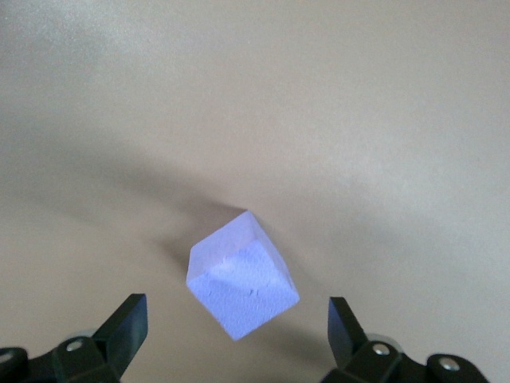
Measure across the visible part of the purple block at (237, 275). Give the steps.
True size: about 8.0 cm
Edge pixels: (210, 234), (267, 321)
Size in pixels = sqrt((267 - 210)^2 + (321 - 234)^2) = 104 px
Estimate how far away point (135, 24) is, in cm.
21.4
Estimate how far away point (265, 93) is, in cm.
23.7
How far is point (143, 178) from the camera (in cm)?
24.3
